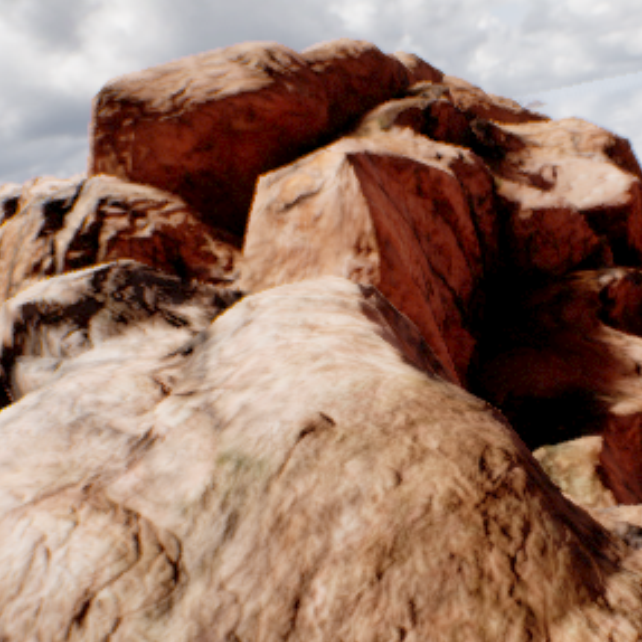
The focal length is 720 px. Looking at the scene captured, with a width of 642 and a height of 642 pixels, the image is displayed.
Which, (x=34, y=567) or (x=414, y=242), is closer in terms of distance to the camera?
(x=34, y=567)

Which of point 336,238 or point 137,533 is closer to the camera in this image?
point 137,533

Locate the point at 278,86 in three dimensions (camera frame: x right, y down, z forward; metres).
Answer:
(-1.83, -12.39, 42.25)

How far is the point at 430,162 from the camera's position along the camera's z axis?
38.5 m

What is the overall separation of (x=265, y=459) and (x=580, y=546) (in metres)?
0.79

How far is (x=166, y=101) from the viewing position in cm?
4079

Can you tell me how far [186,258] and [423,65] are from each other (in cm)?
3202

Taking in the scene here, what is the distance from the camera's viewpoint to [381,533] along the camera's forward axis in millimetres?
1489

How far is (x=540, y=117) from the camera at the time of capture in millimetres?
64237

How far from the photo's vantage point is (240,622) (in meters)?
1.42

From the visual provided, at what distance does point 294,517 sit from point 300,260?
2880cm

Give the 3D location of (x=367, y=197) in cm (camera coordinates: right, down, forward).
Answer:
(198, -453, 2824)

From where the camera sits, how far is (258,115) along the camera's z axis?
134 feet

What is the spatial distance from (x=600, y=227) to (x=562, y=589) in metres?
44.5

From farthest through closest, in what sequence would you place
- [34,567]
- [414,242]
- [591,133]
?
[591,133], [414,242], [34,567]

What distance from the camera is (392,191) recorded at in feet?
108

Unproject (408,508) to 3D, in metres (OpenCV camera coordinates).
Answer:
(0.19, 0.41, 1.52)

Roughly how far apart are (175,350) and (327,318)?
783 mm

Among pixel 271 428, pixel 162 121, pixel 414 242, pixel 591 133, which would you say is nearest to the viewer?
pixel 271 428

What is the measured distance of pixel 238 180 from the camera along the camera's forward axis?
137 ft

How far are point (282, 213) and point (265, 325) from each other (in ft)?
96.0

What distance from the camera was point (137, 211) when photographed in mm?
37914
